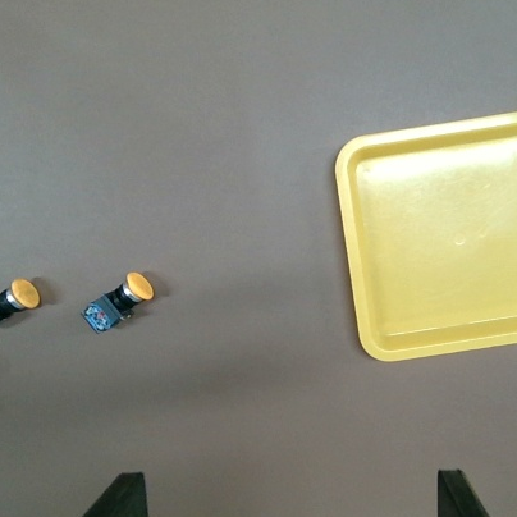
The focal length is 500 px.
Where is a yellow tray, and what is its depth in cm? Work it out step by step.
Position in the image: (492, 233)
Endpoints: (478, 119), (511, 341)
Apparent span = √((511 - 478)² + (341 - 119)²) = 224 px
Physical span ≈ 26.1 cm
Depth = focal length × physical span / apparent span = 500 × 26.1 / 224 = 58.3 cm
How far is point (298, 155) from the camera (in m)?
0.576
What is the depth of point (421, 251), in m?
0.599
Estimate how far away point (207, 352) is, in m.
0.623
